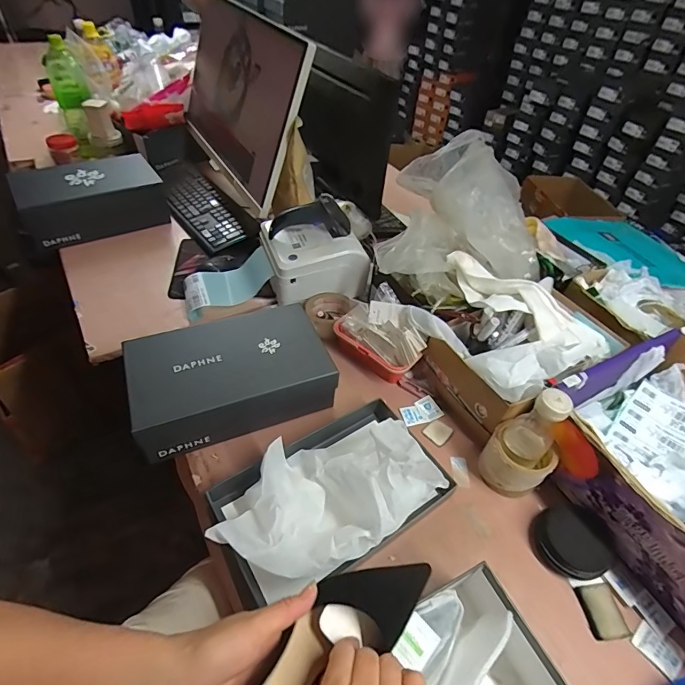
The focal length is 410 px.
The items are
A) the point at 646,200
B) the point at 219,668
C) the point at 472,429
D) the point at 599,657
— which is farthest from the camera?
the point at 646,200

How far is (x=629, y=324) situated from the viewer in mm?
766

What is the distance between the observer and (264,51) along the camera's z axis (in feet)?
3.035

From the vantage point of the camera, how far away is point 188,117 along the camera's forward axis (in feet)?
3.817

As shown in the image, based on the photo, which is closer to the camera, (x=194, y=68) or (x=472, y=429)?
(x=472, y=429)

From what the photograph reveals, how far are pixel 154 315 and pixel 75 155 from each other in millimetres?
607

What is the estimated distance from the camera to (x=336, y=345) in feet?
2.683

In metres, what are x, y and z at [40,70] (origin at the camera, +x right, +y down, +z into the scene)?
(-1.052, -0.946, 1.439)

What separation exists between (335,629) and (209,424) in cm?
32.0

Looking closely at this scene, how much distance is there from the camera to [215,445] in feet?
2.105

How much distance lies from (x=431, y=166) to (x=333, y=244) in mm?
248

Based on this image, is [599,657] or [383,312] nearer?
[599,657]

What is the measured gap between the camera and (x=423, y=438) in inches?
26.65

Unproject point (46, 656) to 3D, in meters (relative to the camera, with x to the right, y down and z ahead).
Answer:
(-0.210, 0.223, 0.293)

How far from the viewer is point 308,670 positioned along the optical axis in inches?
13.67

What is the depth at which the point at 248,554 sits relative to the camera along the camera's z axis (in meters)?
0.473

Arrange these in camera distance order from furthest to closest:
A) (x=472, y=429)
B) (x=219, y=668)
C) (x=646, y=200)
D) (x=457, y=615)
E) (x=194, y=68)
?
(x=646, y=200)
(x=194, y=68)
(x=472, y=429)
(x=457, y=615)
(x=219, y=668)

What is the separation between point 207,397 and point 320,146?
70.7 cm

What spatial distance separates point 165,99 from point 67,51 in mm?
237

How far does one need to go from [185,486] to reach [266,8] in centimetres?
172.4

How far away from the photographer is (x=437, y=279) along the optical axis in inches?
28.56

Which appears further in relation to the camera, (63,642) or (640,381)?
(640,381)

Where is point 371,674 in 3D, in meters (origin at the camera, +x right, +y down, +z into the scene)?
(0.022, 0.254, 0.316)
